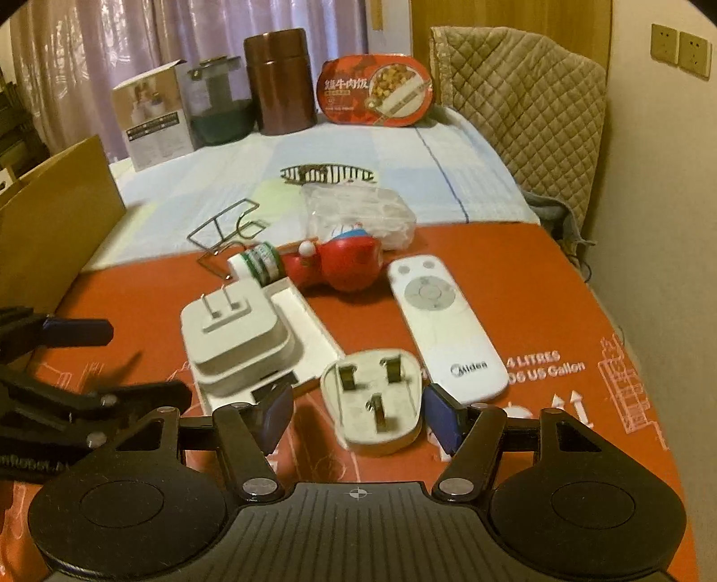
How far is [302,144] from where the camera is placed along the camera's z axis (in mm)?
464

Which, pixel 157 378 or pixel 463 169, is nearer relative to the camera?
pixel 157 378

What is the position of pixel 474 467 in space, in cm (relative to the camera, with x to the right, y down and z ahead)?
(2.5, 3.4, 6.3)

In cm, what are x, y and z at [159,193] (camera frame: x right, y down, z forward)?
(-29.2, -17.2, 40.9)

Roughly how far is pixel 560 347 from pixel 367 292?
13.8 cm

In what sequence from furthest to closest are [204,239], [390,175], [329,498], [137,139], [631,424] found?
1. [137,139]
2. [390,175]
3. [204,239]
4. [631,424]
5. [329,498]

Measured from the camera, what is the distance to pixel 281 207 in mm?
330

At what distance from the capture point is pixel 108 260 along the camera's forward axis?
0.302m

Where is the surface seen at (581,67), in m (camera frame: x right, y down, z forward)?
(0.465, -0.506, 0.440)

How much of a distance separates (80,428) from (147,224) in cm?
34.5

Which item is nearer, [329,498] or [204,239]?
[329,498]

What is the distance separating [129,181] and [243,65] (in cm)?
29.3

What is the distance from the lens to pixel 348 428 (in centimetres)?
14.6

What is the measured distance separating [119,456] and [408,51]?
74.7 cm

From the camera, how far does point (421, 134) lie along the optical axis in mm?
459

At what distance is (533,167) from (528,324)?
1.893 ft

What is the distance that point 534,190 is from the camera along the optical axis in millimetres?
638

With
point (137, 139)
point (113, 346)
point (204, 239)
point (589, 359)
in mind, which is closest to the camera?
point (589, 359)

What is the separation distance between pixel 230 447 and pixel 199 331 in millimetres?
128

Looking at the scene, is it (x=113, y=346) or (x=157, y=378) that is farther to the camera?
(x=113, y=346)

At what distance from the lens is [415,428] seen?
148 millimetres

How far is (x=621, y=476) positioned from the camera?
48 mm

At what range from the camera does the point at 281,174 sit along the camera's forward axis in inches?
15.37
